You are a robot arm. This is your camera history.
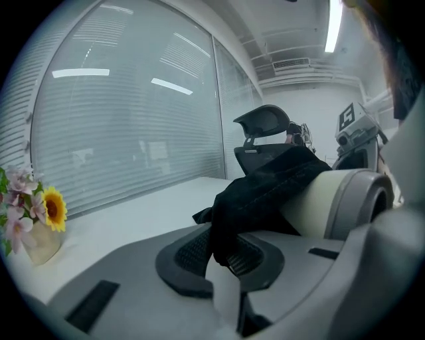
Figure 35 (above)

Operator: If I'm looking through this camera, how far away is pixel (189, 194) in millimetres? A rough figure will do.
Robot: 377
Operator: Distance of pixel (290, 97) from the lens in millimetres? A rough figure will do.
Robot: 1845
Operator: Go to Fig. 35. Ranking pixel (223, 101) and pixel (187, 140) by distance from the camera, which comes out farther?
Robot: pixel (223, 101)
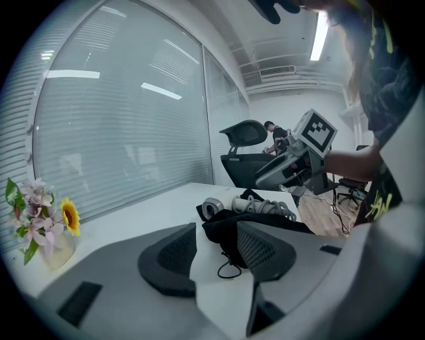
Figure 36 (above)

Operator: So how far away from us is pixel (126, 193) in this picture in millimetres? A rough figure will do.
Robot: 362
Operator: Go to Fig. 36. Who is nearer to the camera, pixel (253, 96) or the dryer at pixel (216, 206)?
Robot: dryer at pixel (216, 206)
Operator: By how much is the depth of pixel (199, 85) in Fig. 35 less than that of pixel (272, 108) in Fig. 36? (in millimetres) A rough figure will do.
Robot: 1680
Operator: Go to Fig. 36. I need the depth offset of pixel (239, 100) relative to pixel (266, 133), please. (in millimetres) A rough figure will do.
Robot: 1284
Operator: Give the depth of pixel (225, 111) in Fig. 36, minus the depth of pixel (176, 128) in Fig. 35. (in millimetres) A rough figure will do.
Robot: 709
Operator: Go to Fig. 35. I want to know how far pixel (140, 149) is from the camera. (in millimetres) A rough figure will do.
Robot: 362
